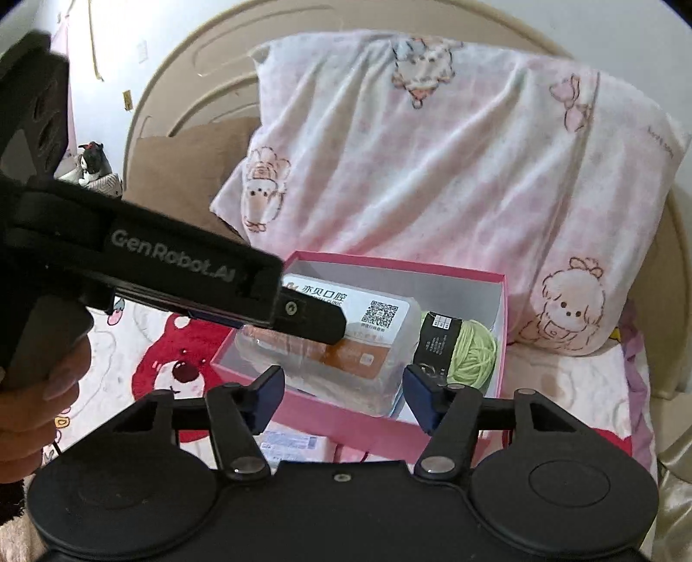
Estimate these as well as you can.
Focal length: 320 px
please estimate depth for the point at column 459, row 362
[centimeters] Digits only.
30.4
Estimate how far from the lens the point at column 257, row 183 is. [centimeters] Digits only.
43.5
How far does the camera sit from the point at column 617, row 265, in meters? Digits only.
0.263
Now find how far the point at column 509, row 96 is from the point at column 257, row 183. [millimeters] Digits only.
351
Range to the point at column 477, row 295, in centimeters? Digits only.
34.2
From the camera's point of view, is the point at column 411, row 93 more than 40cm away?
No
